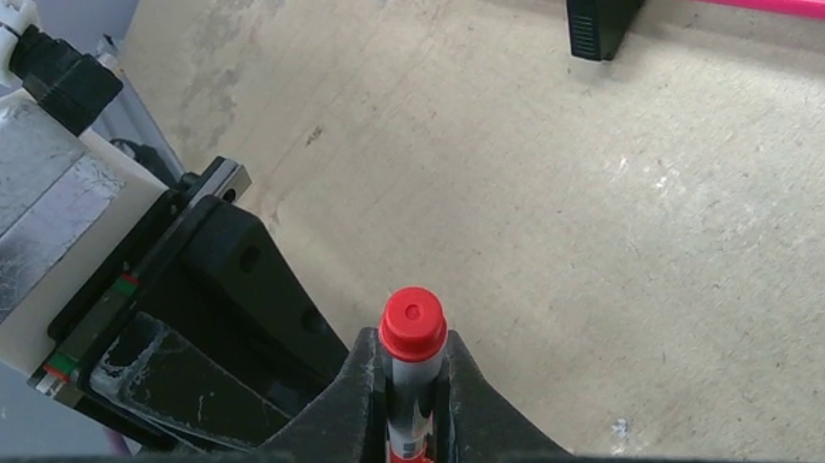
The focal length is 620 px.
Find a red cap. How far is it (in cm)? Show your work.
Pixel: (414, 319)
Edges: (412, 288), (412, 361)
Size in pixels = 361 − 288 = 73 px
True size ≈ 1.2 cm
Depth = focal length × true size ÷ size in pixels = 620 × 1.2 ÷ 73 = 10.2 cm
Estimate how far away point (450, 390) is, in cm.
10.8
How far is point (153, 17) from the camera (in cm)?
53.7
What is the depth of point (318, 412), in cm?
9.6
